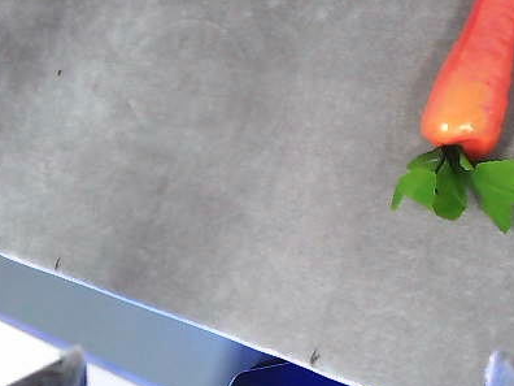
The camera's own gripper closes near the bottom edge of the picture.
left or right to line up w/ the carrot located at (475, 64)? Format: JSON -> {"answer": "right"}
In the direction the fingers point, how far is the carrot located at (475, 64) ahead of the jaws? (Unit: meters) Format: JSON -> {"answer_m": 0.21}
